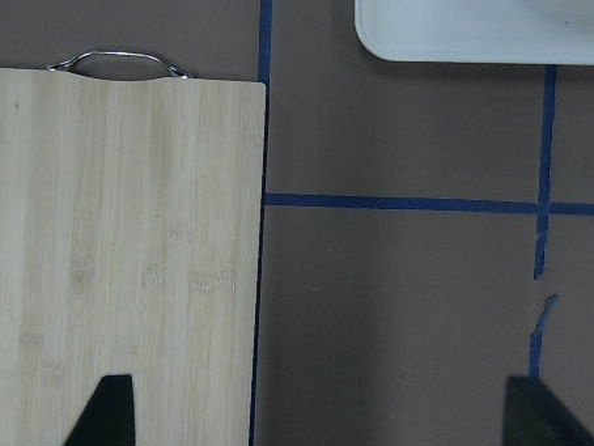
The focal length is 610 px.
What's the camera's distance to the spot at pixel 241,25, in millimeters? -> That's 491 millimeters.
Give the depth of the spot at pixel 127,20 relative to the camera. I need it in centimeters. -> Approximately 48.1 centimeters.
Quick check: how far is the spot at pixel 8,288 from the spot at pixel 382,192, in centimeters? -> The distance is about 31.5 centimeters.
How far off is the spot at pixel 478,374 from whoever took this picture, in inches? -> 20.8 inches from the camera.
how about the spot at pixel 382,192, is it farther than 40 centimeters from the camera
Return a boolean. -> True
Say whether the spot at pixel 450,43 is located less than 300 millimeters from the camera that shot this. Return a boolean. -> False
